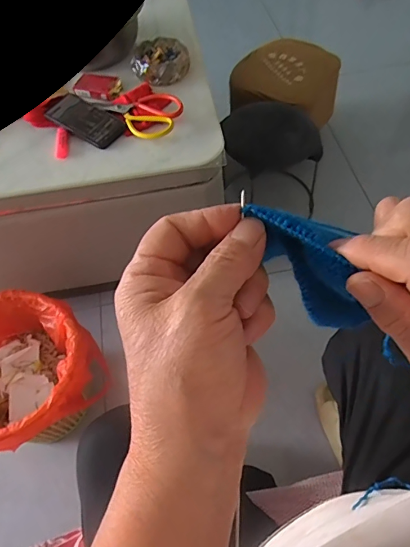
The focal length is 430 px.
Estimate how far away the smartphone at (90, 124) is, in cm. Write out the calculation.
Edge pixels: (53, 103), (119, 137)
Real size across the line of sight ≈ 14.3 cm
Apparent size = √((119 - 53)² + (137 - 103)²) = 74 px
Depth = focal length × real size / apparent size = 430 × 14.3 / 74 = 83.1 cm
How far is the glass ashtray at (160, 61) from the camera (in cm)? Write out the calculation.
Edge pixels: (130, 61), (190, 61)
Real size across the line of sight ≈ 12.7 cm
Apparent size = 190 - 130 = 60 px
Depth = focal length × real size / apparent size = 430 × 12.7 / 60 = 91.0 cm
